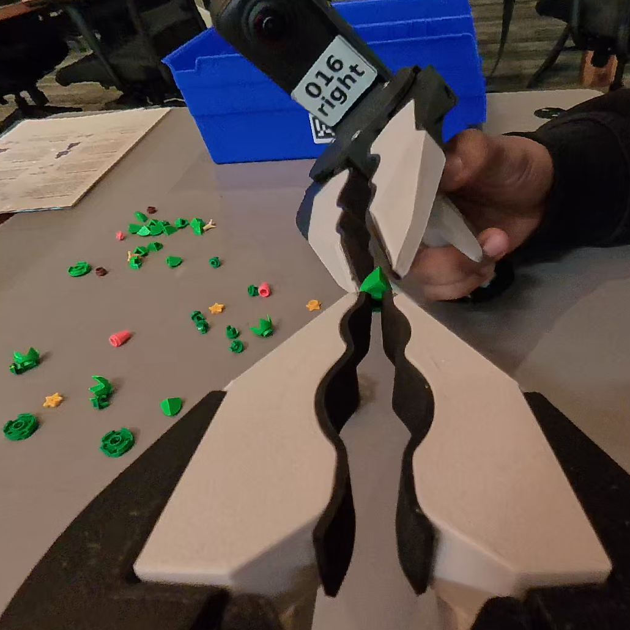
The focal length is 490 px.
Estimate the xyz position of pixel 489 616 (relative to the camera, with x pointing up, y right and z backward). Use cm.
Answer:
(-3.6, 2.1, -5.4)

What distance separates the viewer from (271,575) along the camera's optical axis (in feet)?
0.21

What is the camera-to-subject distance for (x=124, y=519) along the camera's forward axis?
74mm

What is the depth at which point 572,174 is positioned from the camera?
29.9 centimetres

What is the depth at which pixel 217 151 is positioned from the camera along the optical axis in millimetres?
543

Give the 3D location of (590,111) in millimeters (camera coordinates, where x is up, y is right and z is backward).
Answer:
(138, 190, -323)

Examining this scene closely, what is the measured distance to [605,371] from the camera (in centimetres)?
24.4

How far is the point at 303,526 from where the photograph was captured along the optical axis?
2.71 inches

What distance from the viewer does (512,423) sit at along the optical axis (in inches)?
3.26

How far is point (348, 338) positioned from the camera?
0.11 metres

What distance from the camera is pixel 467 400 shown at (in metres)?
0.09
